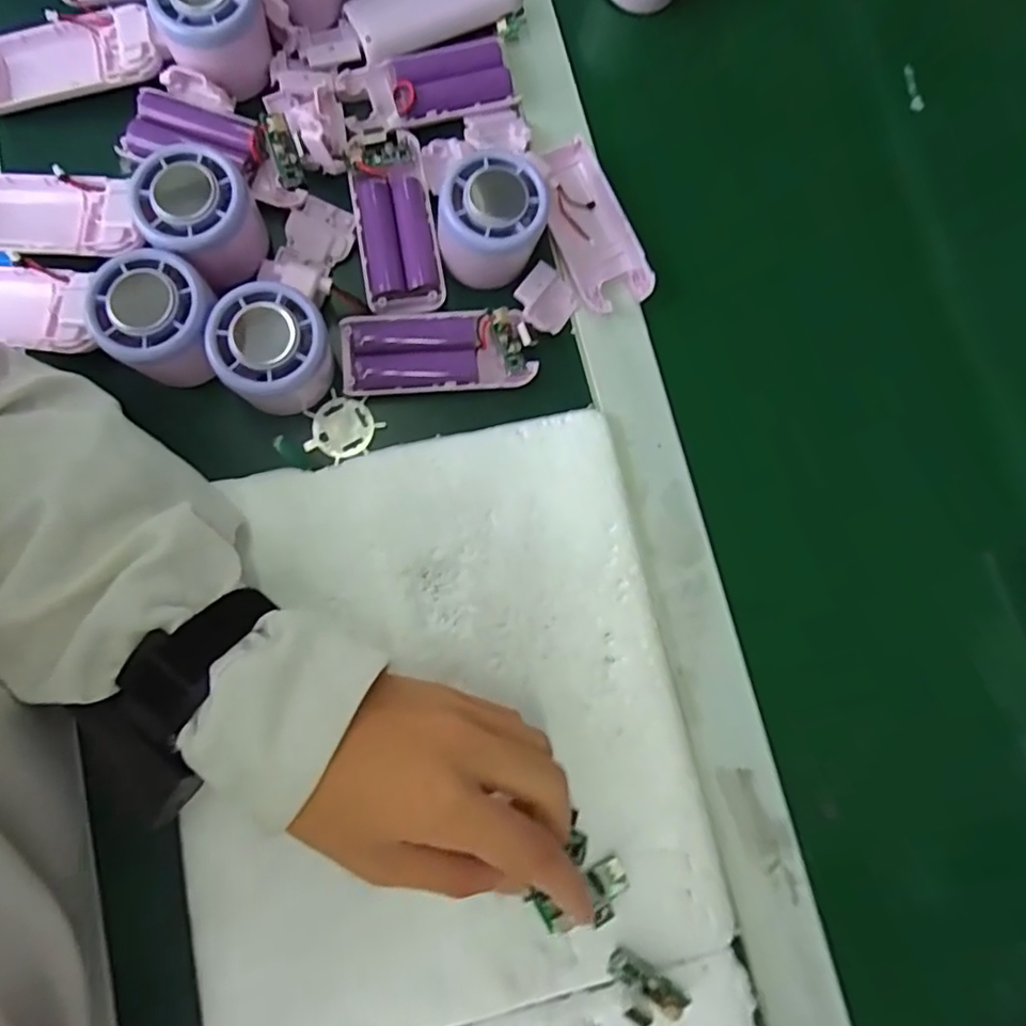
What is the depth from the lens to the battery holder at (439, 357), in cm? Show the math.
Edge pixels: (341, 352), (532, 342)
Actual size across the line of sight ≈ 10.3 cm
Apparent size = √((532 − 341)² + (352 − 342)²) = 191 px
Focal length ≈ 640 px
Depth = focal length × actual size ÷ apparent size = 640 × 10.3 ÷ 191 = 34.5 cm
